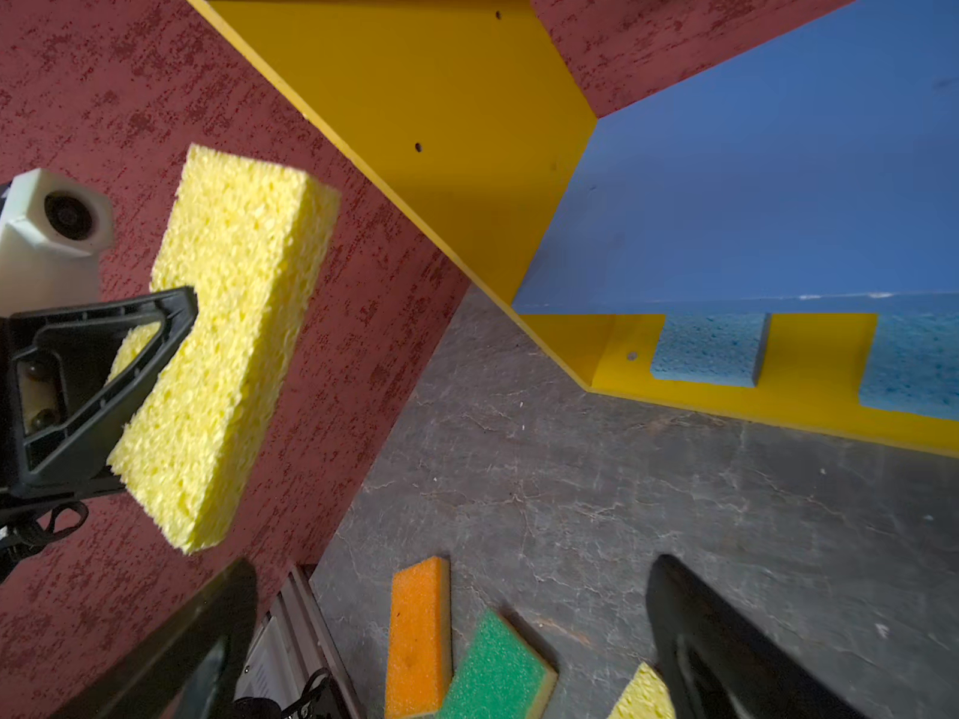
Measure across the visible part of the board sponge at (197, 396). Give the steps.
Actual size ≈ 11.8 cm
Opposite edges: (158, 526), (268, 163)
Apparent size = √((268 - 158)² + (526 - 163)²) = 379 px
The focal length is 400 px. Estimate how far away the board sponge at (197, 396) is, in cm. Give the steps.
Distance from the camera = focal length · actual size / apparent size = 400 · 11.8 / 379 = 12.5 cm
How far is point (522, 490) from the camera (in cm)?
40.8
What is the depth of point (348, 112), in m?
0.247
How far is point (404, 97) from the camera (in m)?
0.268
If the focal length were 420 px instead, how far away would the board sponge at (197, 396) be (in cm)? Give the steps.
Distance from the camera = focal length · actual size / apparent size = 420 · 11.8 / 379 = 13.1 cm
